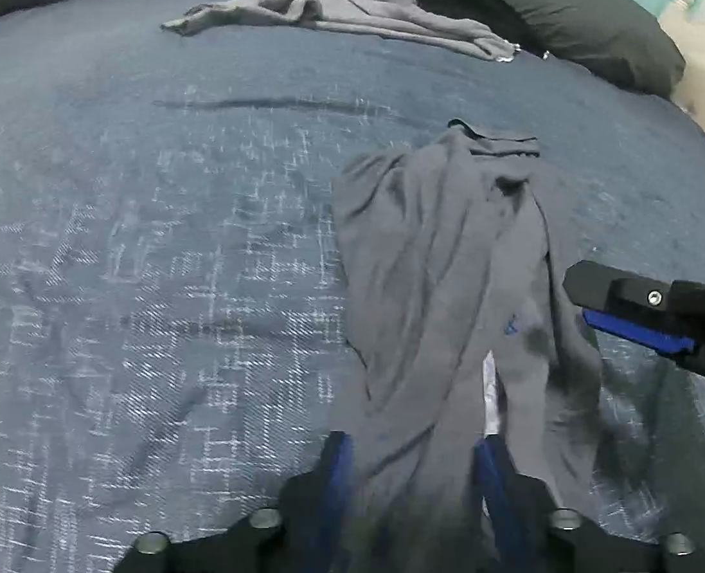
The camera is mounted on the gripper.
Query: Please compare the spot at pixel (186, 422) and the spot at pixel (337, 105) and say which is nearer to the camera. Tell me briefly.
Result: The spot at pixel (186, 422).
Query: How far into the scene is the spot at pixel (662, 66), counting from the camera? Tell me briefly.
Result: That's 700 millimetres.
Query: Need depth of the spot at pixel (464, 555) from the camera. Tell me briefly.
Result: About 119 millimetres from the camera.
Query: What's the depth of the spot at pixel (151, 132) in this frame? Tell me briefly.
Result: Depth: 231 millimetres.
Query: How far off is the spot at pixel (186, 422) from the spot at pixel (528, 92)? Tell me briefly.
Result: About 576 millimetres apart.
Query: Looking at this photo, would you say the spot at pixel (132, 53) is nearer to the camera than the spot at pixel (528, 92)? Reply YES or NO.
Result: YES
